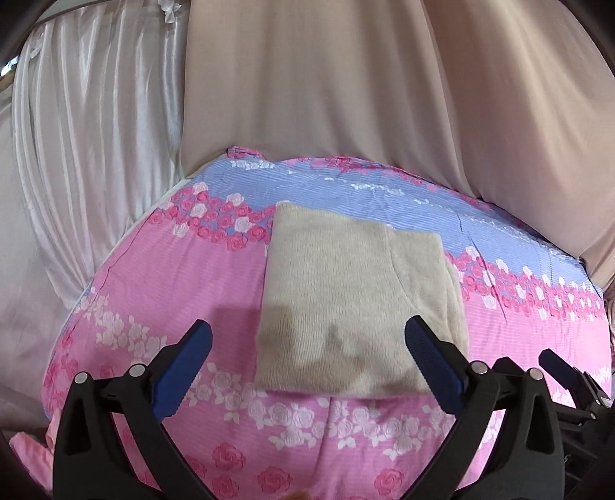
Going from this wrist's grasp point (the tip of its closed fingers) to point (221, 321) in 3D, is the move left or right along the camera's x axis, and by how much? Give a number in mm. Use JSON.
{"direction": "left", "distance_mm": 110}

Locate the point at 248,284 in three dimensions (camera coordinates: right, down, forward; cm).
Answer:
(-8.2, 4.6, 32.5)

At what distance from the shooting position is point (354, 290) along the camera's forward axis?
27.3 centimetres

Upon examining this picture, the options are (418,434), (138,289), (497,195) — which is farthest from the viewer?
(497,195)

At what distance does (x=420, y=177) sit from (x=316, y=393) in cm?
56.6

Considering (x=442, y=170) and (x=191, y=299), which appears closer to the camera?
(x=191, y=299)

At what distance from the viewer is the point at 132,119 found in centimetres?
31.5

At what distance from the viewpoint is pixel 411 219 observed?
433 millimetres

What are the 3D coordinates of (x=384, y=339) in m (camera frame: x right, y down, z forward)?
(0.084, 0.094, 0.233)

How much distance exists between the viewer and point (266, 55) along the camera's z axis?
1.241 feet

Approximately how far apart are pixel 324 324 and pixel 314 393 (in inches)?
2.97

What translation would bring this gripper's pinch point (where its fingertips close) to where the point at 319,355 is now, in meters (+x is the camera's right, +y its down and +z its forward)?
(0.014, 0.069, 0.091)

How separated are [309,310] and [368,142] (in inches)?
18.30

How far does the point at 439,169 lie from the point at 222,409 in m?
0.66

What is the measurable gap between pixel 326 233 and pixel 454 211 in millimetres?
349

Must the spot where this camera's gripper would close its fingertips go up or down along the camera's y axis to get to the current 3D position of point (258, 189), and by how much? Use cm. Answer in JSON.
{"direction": "up", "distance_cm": 16.5}

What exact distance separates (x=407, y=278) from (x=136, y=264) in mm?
425

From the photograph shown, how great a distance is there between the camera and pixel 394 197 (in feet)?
1.57

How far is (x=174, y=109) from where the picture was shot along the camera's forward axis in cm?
39.5

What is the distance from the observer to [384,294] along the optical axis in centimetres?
26.8

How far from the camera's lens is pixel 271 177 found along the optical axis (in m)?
0.49

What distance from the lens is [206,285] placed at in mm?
319

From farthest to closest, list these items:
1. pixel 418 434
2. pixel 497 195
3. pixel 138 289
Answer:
pixel 497 195 > pixel 138 289 > pixel 418 434

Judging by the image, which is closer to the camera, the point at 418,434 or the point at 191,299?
the point at 418,434

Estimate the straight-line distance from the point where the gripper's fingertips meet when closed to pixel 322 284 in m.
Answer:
0.15

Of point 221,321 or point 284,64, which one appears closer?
point 221,321

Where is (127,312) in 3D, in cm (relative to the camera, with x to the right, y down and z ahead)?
(-26.9, 9.1, 27.1)
